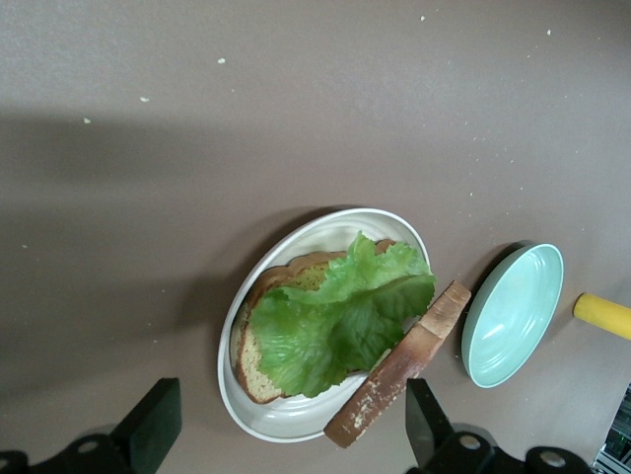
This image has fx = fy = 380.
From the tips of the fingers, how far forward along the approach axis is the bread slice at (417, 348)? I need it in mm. approximately 67 mm
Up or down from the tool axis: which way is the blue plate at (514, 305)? down
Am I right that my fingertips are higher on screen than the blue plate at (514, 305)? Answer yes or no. no
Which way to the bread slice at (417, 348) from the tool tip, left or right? right
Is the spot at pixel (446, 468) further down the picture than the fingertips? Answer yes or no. yes
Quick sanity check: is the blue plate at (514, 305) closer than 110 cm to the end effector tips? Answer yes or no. yes
